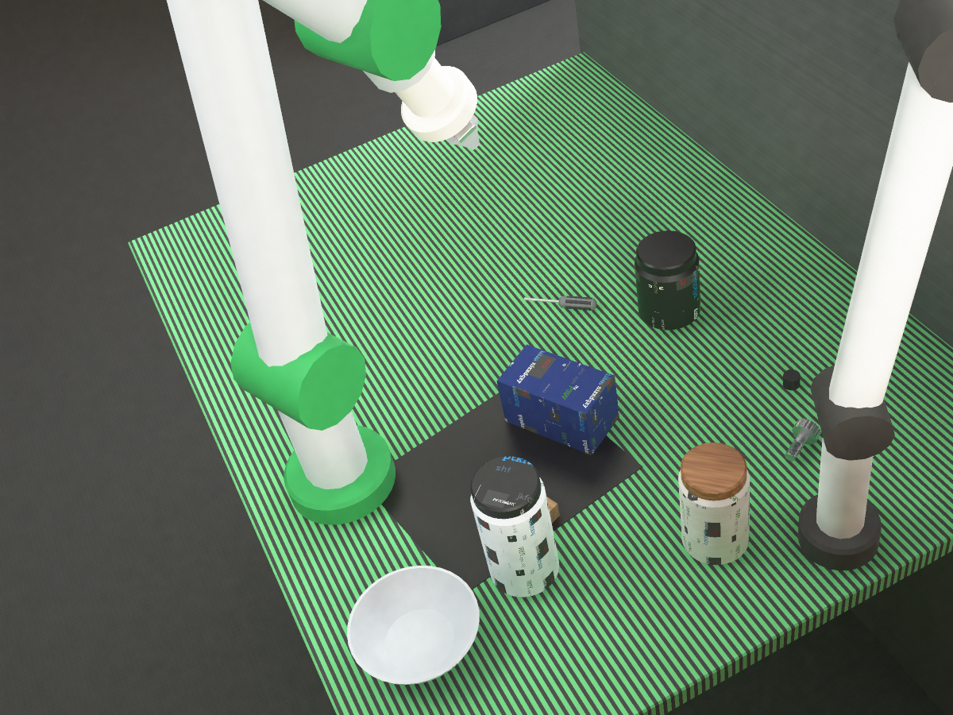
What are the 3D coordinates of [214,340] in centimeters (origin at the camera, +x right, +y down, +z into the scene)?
(-35.6, -2.3, 154.3)

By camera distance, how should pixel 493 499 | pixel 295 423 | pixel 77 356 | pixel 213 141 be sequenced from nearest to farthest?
1. pixel 213 141
2. pixel 493 499
3. pixel 295 423
4. pixel 77 356

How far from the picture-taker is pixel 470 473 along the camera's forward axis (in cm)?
130.5

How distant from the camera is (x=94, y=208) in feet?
10.123

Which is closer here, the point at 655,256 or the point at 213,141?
the point at 213,141

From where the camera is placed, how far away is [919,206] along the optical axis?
833 millimetres

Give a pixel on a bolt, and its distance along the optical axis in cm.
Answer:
(803, 437), 124.1 cm

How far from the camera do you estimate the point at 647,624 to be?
113.4 cm

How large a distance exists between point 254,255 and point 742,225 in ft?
2.436

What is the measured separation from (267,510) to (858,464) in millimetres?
658

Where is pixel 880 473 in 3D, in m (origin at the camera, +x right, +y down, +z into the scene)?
(0.432, 0.124, 1.215)

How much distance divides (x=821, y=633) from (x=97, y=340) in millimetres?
1752

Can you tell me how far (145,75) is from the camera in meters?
3.558

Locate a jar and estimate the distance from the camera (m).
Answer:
(714, 503), 1.094 m

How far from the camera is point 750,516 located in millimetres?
1204

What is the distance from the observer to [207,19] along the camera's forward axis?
35.87 inches

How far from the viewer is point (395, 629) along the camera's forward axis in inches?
46.16

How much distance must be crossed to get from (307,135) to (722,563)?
2288 millimetres

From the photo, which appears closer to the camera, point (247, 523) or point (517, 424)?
point (517, 424)
